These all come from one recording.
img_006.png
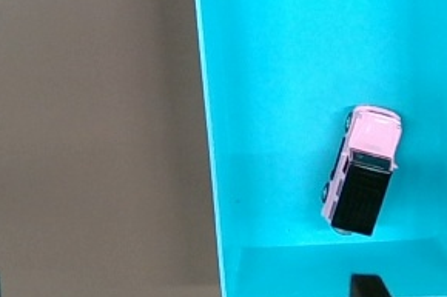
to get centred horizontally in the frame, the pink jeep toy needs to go left.
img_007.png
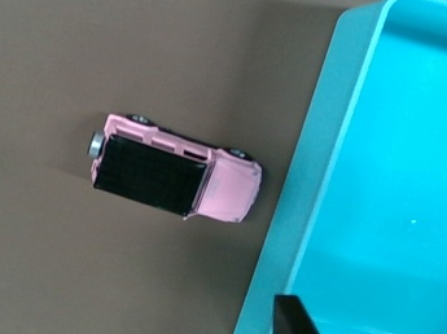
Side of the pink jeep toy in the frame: left.
